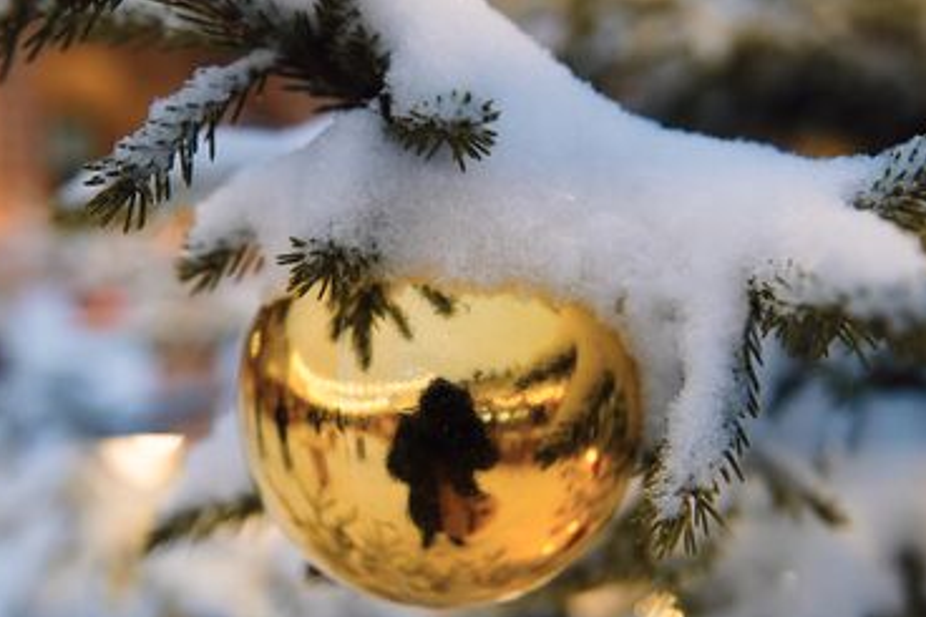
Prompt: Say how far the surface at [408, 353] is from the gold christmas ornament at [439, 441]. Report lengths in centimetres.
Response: 1.9

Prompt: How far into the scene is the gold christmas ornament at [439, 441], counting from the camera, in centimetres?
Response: 30.4

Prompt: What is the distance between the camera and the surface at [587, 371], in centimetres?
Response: 31.0

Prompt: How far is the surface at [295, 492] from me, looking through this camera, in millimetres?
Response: 319

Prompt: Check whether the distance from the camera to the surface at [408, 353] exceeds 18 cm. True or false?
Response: True

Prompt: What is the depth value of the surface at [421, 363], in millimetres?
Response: 300

